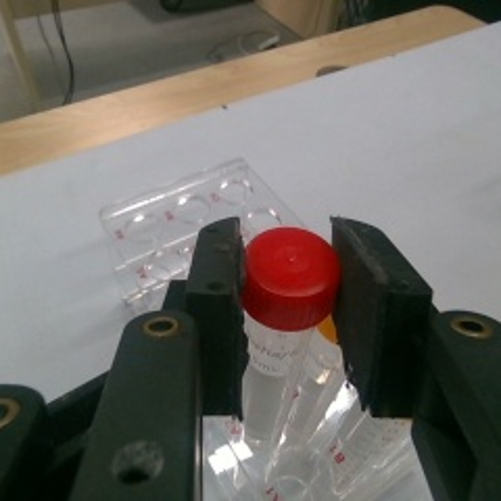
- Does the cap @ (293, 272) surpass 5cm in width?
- No
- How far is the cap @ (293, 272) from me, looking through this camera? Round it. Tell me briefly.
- The distance from the camera to the cap @ (293, 272) is 4in.
